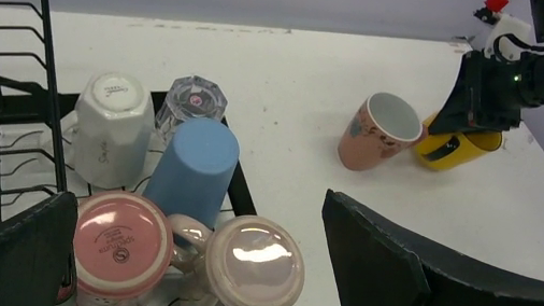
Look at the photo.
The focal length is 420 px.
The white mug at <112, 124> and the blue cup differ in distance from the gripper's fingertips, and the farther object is the white mug.
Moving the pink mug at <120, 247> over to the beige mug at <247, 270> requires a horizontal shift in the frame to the right.
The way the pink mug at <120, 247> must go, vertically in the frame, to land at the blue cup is up.
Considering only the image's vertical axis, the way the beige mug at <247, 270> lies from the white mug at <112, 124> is down.
